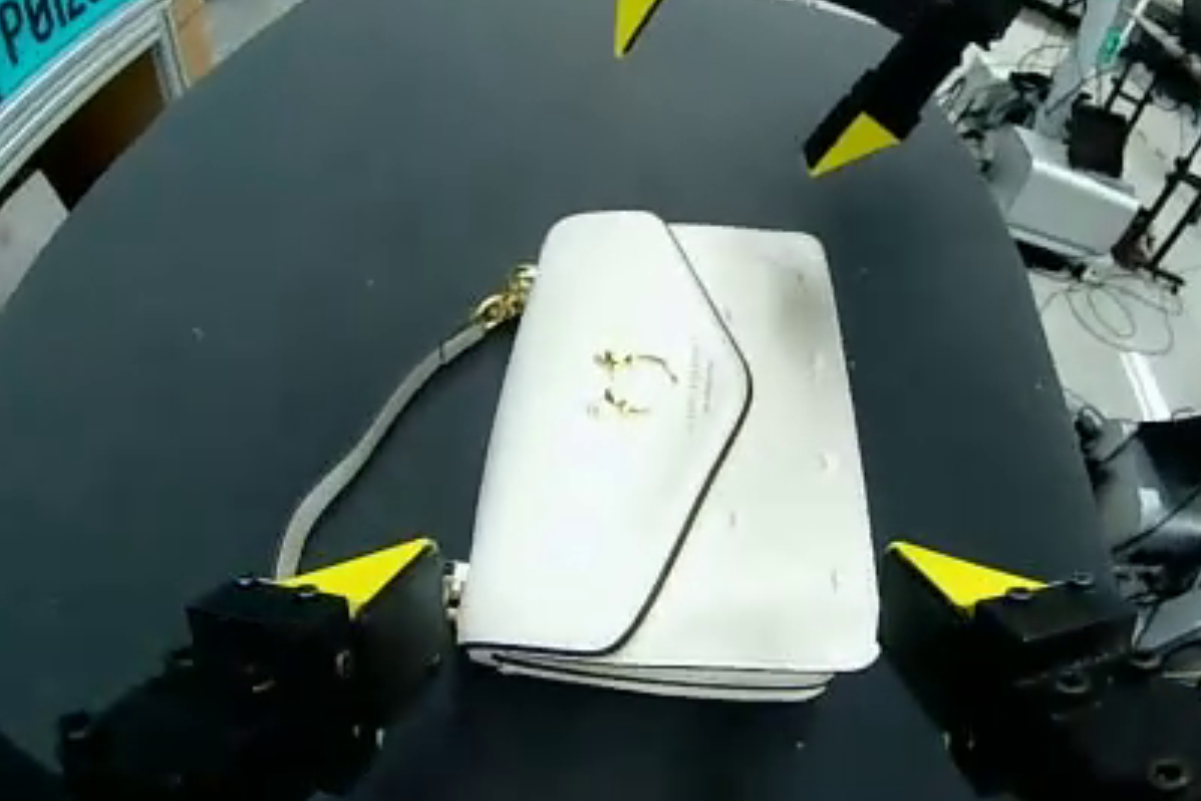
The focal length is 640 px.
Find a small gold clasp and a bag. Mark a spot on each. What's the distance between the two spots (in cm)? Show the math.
Small gold clasp: pixel (636, 377), depth ≈ 23.1 cm
Bag: pixel (681, 462), depth ≈ 21.1 cm
Gap across the image ≈ 3.1 cm
Depth gap = 23.1 − 21.1 = 2.0 cm
Distance = √(gap across the image² + depth gap²) = √(3.1² + 2.0²) = 3.7 cm
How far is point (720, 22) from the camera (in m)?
0.611
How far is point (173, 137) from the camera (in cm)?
37.9
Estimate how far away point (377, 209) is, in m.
0.353
